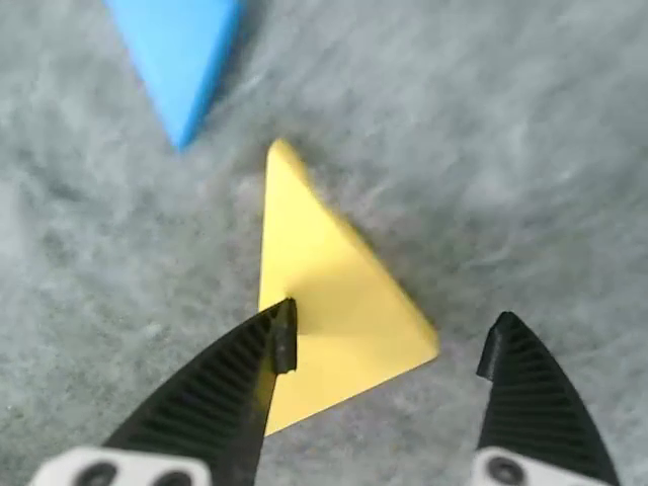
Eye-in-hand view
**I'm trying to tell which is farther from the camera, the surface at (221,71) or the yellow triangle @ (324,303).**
The yellow triangle @ (324,303).

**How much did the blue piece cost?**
I can't tell the blue piece's price from the photo.

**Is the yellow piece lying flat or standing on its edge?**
The yellow piece is lying flat on the gray surface.

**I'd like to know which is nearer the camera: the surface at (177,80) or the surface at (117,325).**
The surface at (177,80).

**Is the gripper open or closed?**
The gripper is open, with a gap between its two fingers.

